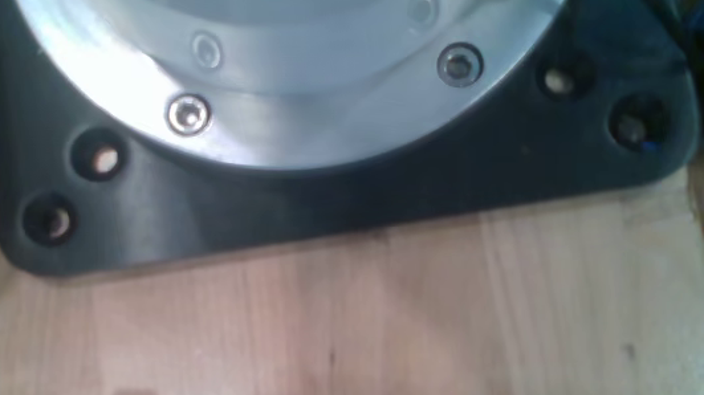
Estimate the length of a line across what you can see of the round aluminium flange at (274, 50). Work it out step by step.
Actual size ≈ 9.3 cm
Endpoints: (44, 50), (529, 50)
Size in pixels = 529 - 44 = 485 px
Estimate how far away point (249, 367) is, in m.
0.171
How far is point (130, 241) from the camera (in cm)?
17.2
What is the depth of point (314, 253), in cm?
17.2
